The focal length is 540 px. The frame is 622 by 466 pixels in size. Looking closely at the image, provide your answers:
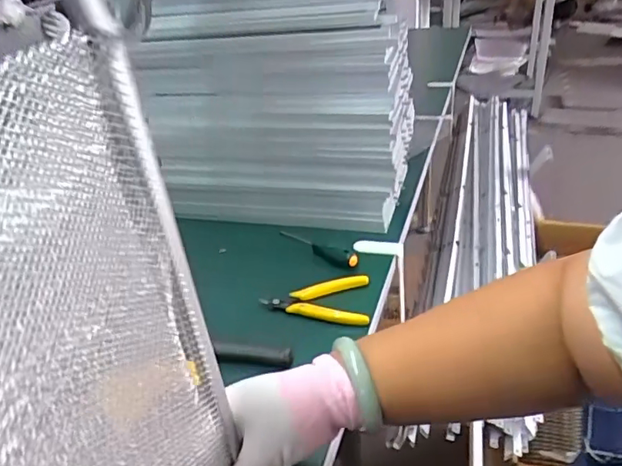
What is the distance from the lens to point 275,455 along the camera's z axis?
14.36 inches

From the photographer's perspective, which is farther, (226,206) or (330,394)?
(226,206)

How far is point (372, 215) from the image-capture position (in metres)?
0.720

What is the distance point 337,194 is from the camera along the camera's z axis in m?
0.713

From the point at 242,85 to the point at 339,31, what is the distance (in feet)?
0.464

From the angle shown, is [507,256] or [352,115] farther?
[507,256]

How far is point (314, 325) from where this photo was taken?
1.905 feet

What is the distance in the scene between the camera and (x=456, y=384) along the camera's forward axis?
0.382 m

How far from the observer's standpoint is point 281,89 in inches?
26.50

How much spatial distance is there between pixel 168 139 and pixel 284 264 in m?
0.237

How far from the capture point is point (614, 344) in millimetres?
285

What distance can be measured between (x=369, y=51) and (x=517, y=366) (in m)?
0.396

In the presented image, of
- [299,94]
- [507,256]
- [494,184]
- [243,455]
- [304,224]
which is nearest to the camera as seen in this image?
[243,455]

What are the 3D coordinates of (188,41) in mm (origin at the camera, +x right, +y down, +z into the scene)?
(-151, -236, 680)

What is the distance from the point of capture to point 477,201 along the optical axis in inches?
40.21

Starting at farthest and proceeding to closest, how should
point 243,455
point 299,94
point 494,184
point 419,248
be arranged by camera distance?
point 494,184 > point 419,248 > point 299,94 > point 243,455

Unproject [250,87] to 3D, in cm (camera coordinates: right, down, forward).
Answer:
(-7.5, -18.1, 68.2)

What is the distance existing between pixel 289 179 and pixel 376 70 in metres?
0.180

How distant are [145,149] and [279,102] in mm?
416

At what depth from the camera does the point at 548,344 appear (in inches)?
14.40

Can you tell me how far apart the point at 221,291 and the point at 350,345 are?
0.265m

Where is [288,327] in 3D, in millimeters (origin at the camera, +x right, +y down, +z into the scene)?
(-25, 103, 587)

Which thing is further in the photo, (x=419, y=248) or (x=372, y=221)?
(x=419, y=248)
